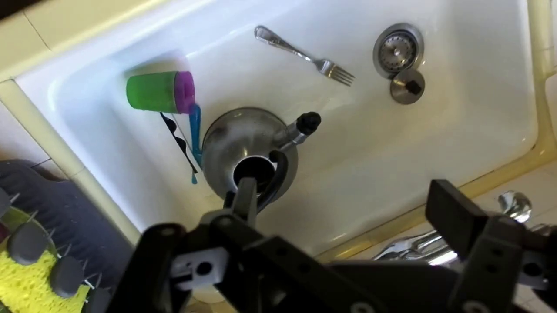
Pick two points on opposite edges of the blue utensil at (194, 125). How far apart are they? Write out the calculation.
Actual size ≈ 11.7 cm
Edges: (194, 104), (195, 160)
Size in pixels = √((195 − 194)² + (160 − 104)²) = 56 px
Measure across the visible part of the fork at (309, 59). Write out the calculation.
Actual size ≈ 22.2 cm
Edges: (254, 30), (352, 81)
Size in pixels = √((352 − 254)² + (81 − 30)²) = 110 px
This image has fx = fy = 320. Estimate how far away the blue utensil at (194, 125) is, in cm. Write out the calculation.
Depth = focal length × actual size ÷ size in pixels = 320 × 11.7 ÷ 56 = 66.9 cm
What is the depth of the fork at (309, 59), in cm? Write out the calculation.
Depth = focal length × actual size ÷ size in pixels = 320 × 22.2 ÷ 110 = 64.6 cm
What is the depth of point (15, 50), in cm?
38.4
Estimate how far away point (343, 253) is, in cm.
60.5
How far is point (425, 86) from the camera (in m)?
0.686
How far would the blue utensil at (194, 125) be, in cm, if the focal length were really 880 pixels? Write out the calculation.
Depth = focal length × actual size ÷ size in pixels = 880 × 11.7 ÷ 56 = 183.9 cm
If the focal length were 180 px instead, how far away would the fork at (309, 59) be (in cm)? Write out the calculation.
Depth = focal length × actual size ÷ size in pixels = 180 × 22.2 ÷ 110 = 36.3 cm
